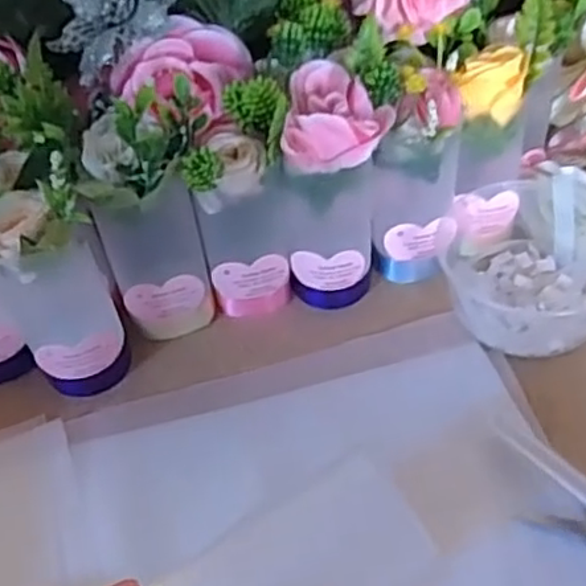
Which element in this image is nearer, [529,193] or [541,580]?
[541,580]

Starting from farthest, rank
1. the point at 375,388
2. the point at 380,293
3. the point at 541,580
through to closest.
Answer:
the point at 380,293, the point at 375,388, the point at 541,580

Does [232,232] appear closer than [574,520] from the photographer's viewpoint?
No

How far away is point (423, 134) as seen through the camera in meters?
0.422

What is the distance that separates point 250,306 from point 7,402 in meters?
0.159

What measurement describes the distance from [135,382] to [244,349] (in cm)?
6.8

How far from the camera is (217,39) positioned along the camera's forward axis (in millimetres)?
453

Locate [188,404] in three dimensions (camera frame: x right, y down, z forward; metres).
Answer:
(-0.061, 0.065, 0.454)

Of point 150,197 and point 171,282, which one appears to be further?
point 171,282

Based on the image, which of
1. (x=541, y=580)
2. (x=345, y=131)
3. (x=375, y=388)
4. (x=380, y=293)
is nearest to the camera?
(x=541, y=580)

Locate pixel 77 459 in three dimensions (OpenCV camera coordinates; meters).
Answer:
(-0.117, 0.091, 0.426)

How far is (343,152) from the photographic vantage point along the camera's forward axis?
40.6cm

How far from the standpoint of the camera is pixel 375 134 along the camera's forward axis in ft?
1.321

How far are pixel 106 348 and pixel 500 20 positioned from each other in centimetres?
30.7

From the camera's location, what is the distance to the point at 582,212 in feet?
1.568

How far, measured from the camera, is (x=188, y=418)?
44.6cm

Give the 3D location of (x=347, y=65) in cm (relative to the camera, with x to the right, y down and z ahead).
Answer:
(3.1, -12.7, 43.4)

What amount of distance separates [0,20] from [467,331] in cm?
31.6

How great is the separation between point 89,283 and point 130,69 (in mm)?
122

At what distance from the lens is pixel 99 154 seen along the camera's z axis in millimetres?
406

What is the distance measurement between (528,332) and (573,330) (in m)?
0.026

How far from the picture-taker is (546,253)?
49.5 centimetres

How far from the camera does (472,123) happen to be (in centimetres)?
45.1
